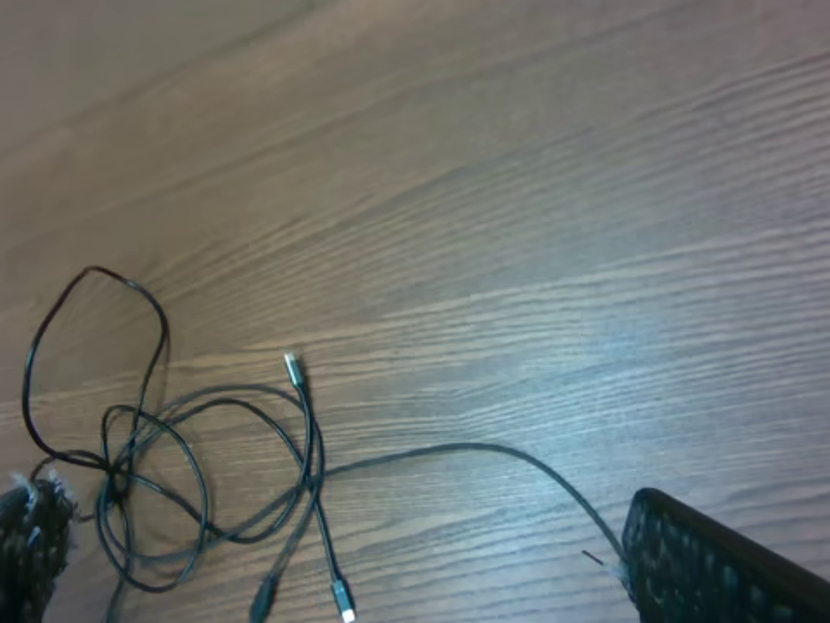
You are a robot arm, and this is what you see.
- pre-approach TCP alignment for the small plug located at (343, 596): Left: 1cm, down: 31cm
- the small plug located at (343, 596) ahead of fingertips along the approach axis: 23cm
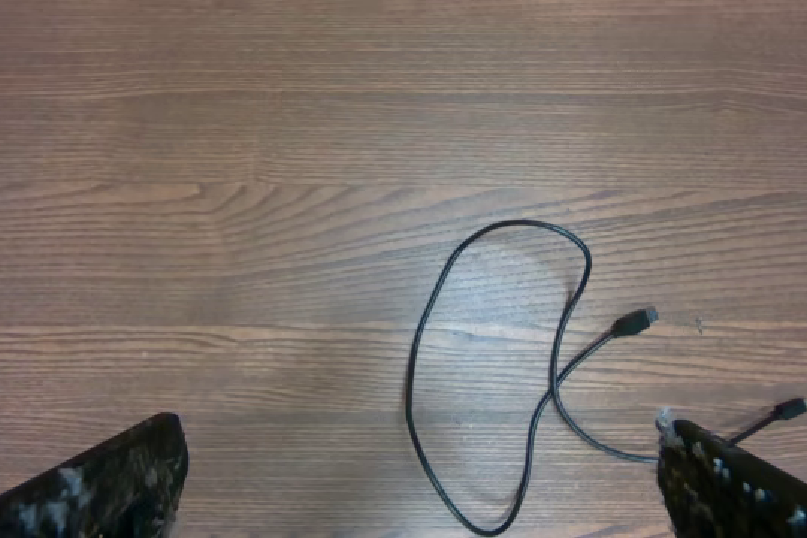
- the small plug located at (637, 320) ahead of fingertips along the approach axis: 28cm
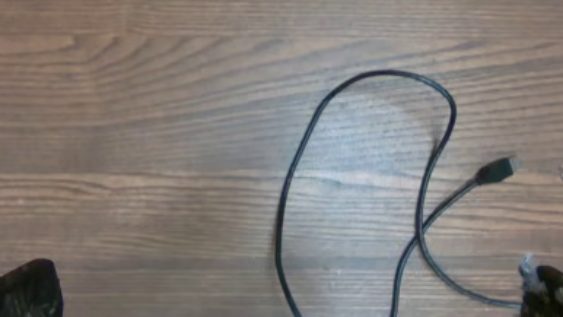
- the small plug located at (501, 168) ahead of fingertips along the approach axis: 29cm
